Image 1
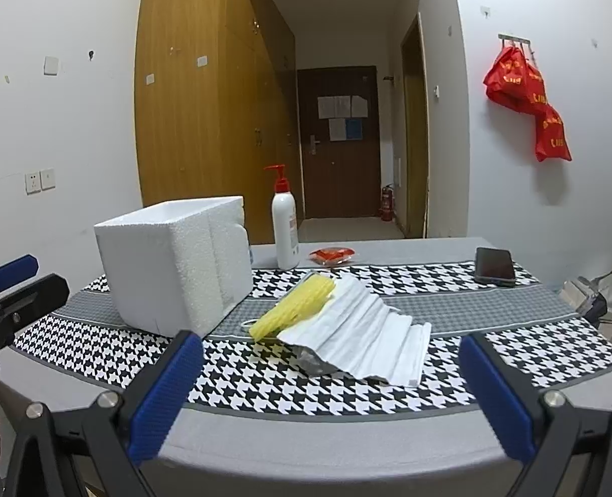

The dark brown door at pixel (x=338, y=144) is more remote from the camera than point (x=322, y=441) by 363.5 cm.
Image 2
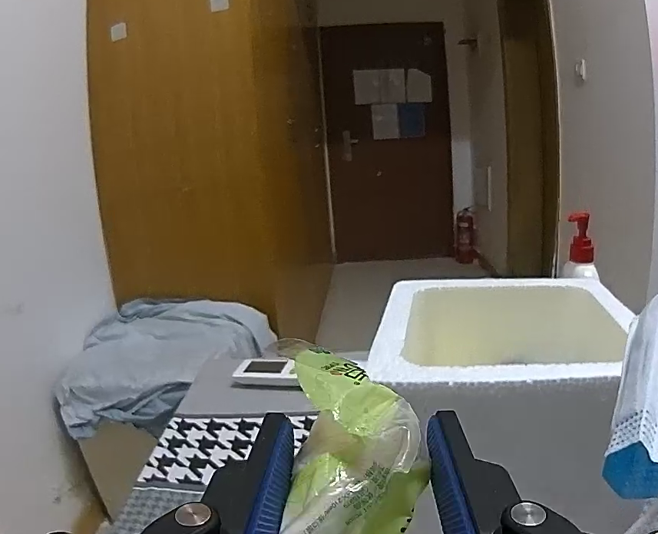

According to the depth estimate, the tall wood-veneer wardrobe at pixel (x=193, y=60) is 135.9 cm from the camera.
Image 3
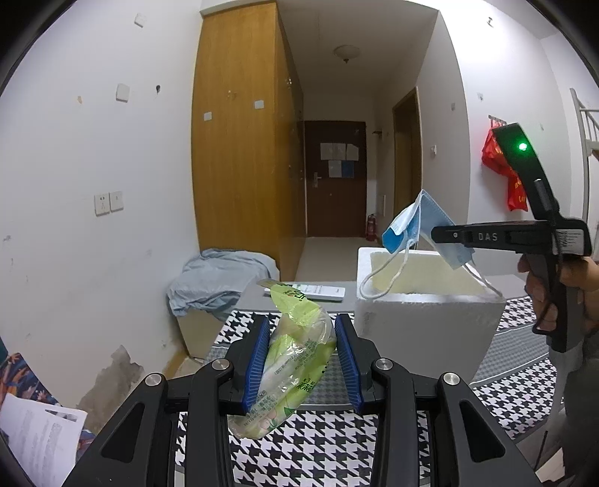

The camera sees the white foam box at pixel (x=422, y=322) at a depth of 19.8 cm.
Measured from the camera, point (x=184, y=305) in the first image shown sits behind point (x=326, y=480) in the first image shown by 16.8 cm.
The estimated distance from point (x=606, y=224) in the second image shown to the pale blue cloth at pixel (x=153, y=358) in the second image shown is 166.9 cm.
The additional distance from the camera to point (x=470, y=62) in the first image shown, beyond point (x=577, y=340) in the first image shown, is 86.0 cm.
